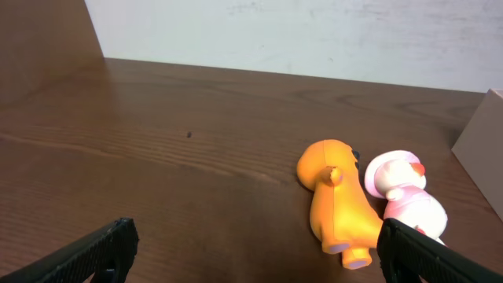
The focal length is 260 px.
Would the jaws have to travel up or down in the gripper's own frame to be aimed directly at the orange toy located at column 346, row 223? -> down
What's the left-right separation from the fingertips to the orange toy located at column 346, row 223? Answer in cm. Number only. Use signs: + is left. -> -8.2
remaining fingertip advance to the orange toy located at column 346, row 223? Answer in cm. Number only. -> 9.8
